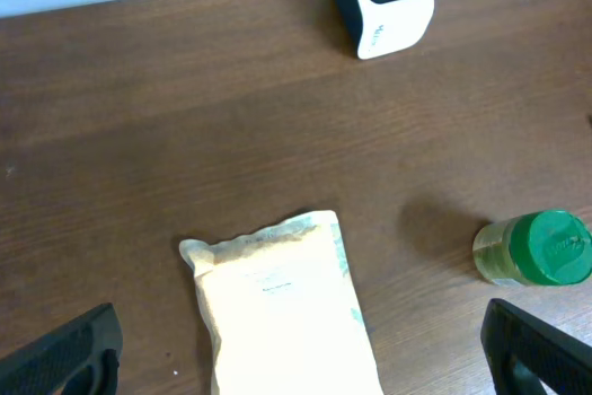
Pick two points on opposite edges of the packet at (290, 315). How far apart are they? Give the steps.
Actual size: about 13.3 cm
Endpoints: (211, 333), (356, 301)
Size in pixels = sqrt((356 - 211)^2 + (333 - 301)^2) = 148 px
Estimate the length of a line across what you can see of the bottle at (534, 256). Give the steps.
Actual size: about 6.2 cm
Endpoints: (533, 214), (535, 285)
Size in pixels = sqrt((535 - 533)^2 + (285 - 214)^2) = 71 px
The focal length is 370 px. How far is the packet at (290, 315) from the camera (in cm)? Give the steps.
Depth = focal length * actual size / size in pixels = 370 * 13.3 / 148 = 33.2 cm
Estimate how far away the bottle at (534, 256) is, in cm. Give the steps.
Depth = focal length * actual size / size in pixels = 370 * 6.2 / 71 = 32.3 cm
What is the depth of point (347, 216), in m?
0.38
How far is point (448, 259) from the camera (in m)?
0.38
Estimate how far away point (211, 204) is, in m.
0.36
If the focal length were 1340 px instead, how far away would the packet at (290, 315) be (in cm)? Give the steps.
Depth = focal length * actual size / size in pixels = 1340 * 13.3 / 148 = 120.4 cm
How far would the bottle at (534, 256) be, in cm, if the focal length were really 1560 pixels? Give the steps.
Depth = focal length * actual size / size in pixels = 1560 * 6.2 / 71 = 136.2 cm
